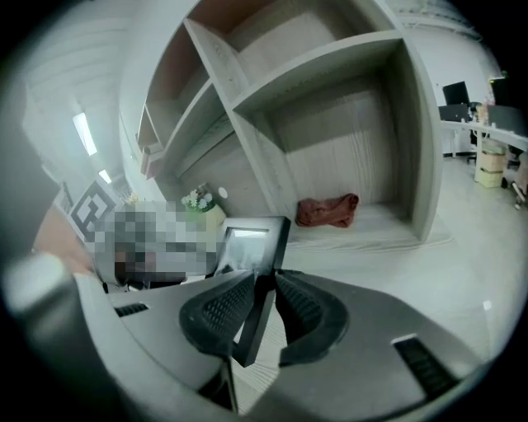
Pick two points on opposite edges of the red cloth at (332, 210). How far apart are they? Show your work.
Actual span ≈ 13.0 cm
Endpoints: (297, 210), (355, 210)
Span in pixels = 355 − 297 = 58 px
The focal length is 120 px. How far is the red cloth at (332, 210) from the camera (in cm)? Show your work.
Depth = focal length × actual span / span in pixels = 120 × 13.0 / 58 = 26.9 cm
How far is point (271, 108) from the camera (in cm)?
22.4
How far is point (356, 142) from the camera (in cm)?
20.1
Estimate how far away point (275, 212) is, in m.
0.235
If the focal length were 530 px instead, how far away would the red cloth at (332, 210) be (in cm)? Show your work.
Depth = focal length × actual span / span in pixels = 530 × 13.0 / 58 = 118.8 cm
